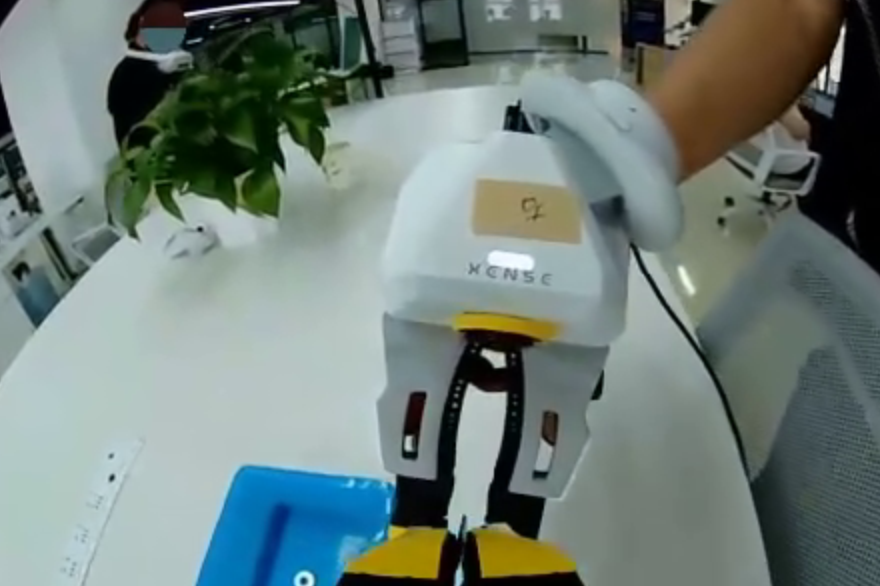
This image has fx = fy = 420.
If the potted plant were pushed a little toward the right edge of the frame, would it get farther from the centre? no
If the camera panned right, would the potted plant's distance from the centre of the view grow? yes
